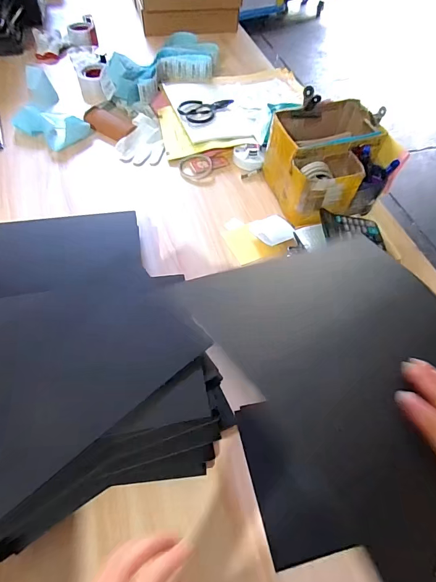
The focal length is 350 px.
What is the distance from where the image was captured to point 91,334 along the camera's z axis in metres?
0.512

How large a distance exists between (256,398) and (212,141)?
0.680m

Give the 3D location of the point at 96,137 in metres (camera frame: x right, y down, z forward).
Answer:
(-0.328, -0.412, 0.949)

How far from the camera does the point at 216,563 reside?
46.1cm

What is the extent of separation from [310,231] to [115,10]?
153.6 cm

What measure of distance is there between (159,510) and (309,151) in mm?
698

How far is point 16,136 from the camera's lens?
94.3 centimetres

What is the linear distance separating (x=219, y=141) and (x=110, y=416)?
744 millimetres

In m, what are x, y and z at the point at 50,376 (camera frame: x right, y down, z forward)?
(-0.219, 0.111, 0.460)

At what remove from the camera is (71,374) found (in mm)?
475

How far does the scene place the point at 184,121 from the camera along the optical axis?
95.1 cm

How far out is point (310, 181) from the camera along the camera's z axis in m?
0.721

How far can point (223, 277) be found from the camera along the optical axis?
24.17 inches

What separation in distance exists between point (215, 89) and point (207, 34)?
0.482 meters

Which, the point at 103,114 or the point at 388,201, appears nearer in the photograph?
the point at 103,114

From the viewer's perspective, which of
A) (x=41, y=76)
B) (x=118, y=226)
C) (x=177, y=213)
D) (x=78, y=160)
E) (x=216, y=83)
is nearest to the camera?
(x=118, y=226)

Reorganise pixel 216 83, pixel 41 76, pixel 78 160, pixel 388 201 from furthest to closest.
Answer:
pixel 388 201 > pixel 216 83 > pixel 41 76 > pixel 78 160

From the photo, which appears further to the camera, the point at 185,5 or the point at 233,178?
the point at 185,5

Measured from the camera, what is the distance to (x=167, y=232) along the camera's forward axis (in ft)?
2.546

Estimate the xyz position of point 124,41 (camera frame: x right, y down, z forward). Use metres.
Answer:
(-0.378, -1.011, 1.429)

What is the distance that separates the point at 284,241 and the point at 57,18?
1.496 metres

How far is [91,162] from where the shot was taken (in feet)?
2.951
